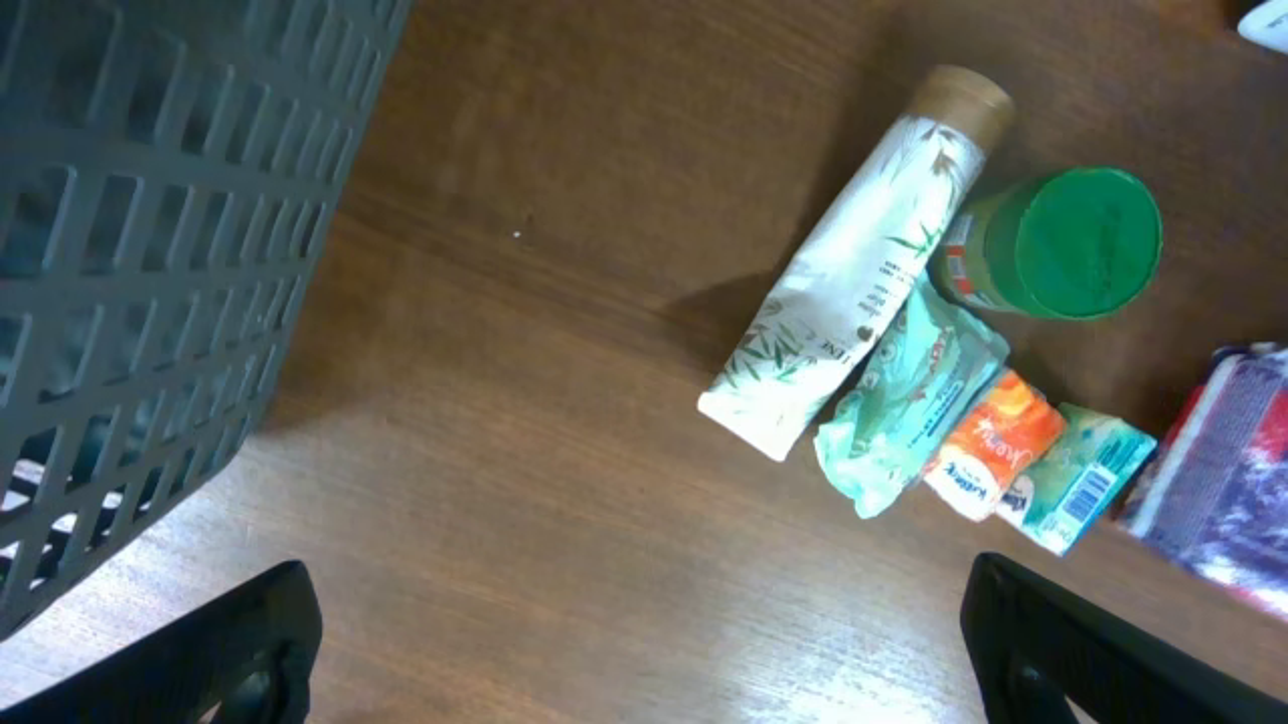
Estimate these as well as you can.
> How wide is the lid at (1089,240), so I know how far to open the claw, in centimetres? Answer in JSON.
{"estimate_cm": 6.5}
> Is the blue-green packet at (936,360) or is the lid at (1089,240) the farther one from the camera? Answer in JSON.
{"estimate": "blue-green packet"}
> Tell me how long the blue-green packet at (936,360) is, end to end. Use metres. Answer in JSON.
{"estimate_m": 0.117}
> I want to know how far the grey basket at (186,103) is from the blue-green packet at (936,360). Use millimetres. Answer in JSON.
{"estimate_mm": 319}
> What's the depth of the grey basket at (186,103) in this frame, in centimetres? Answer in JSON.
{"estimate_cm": 17.2}
